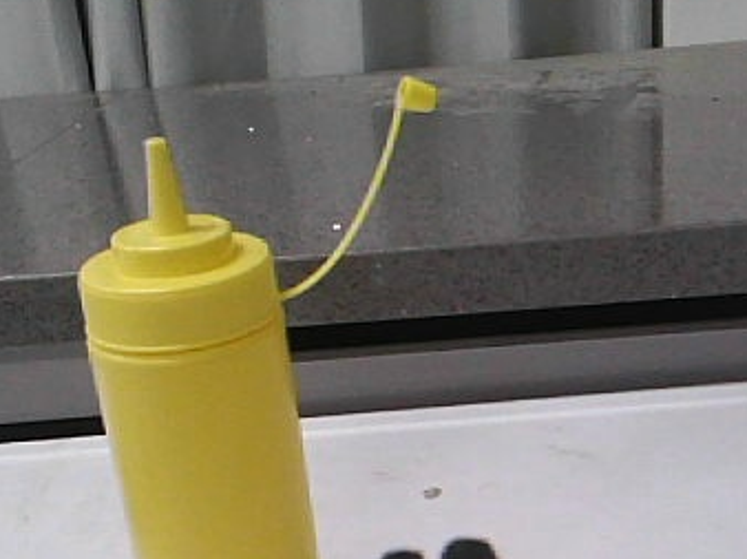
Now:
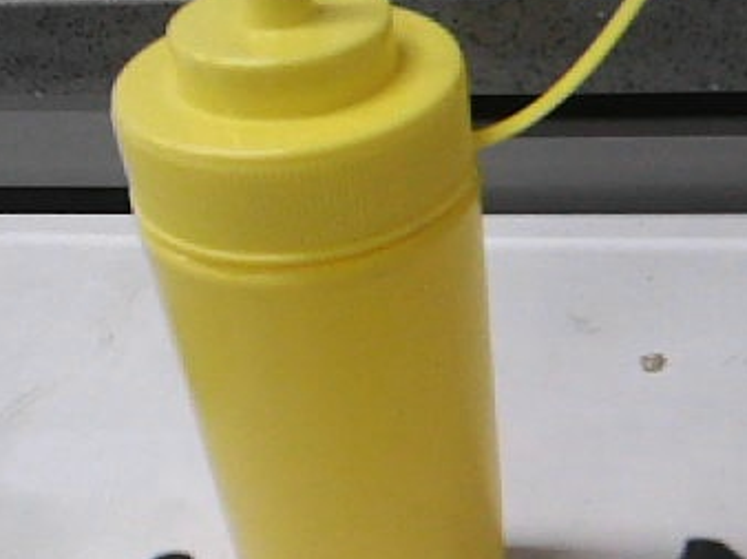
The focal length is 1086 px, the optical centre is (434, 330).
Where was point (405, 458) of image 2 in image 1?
[246, 479]
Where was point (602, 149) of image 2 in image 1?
[392, 362]
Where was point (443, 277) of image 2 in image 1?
[261, 362]
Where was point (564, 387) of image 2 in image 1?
[369, 513]
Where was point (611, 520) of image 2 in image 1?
out of view
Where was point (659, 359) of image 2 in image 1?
[436, 490]
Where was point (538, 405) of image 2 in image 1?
[350, 525]
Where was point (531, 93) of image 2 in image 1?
[337, 324]
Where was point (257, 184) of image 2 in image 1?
[159, 306]
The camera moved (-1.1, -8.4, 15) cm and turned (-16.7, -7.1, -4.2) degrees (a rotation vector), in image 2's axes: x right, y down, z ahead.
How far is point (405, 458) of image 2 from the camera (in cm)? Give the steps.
In image 1: (246, 479)
Lens distortion: small
Without the rotation = (246, 479) rotated by (16.7, 7.1, 4.2) degrees = (384, 151)
Parallax in y = 151 - 458 = -307 px
Pixels from centre = 151 - 330 = -179 px
Depth = (focal length · move down - pixels from centre · move ahead) / parallax = (1086 · (-8.4) - (-179) · 15) / (-307) = (-9122.4 - (-2685)) / (-307) = -6437.4 / (-307) = 21.0 cm
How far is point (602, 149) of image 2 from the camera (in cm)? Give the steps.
In image 1: (392, 362)
Lens distortion: small
Without the rotation = (392, 362) rotated by (16.7, 7.1, 4.2) degrees = (538, 40)
Parallax in y = 40 - 149 = -109 px
Pixels from centre = 40 - 330 = -290 px
Depth = (focal length · move down - pixels from centre · move ahead) / parallax = (1086 · (-8.4) - (-290) · 15) / (-109) = (-9122.4 - (-4350)) / (-109) = -4772.4 / (-109) = 43.8 cm
